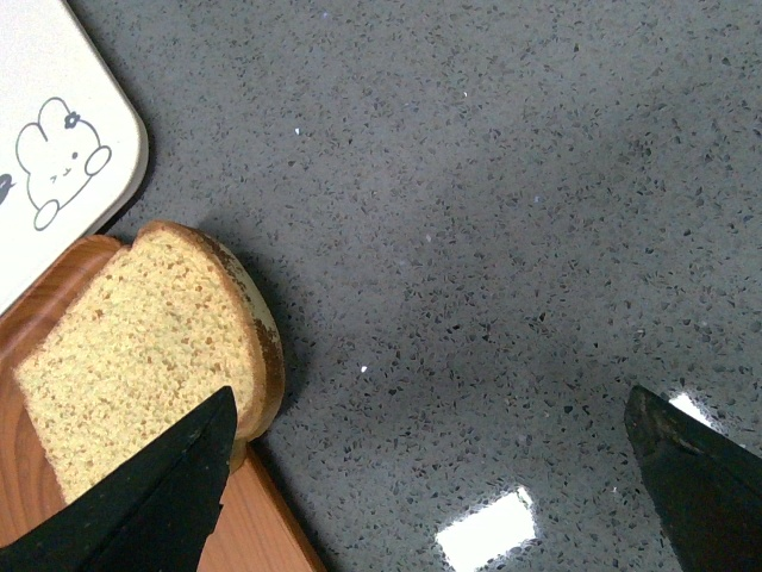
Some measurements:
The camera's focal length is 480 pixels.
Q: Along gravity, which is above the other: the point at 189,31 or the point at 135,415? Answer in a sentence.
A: The point at 135,415 is higher.
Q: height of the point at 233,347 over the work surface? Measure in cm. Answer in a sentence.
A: It's 3.6 cm up.
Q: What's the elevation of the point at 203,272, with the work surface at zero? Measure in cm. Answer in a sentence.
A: It's 3.8 cm up.
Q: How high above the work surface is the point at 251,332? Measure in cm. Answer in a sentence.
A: Its height is 3.7 cm.
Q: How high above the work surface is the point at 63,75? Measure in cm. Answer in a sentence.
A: It's 0.0 cm up.
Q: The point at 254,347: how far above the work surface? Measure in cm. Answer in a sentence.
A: It's 3.6 cm up.
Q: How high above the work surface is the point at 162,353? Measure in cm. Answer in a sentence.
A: Its height is 3.4 cm.
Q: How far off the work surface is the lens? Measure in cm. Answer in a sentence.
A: It's 18.9 cm up.
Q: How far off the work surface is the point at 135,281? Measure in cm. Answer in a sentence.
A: Its height is 3.6 cm.
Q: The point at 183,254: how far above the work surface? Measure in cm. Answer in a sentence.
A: It's 3.7 cm up.
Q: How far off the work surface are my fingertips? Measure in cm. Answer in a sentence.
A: The drop is 9.0 cm.
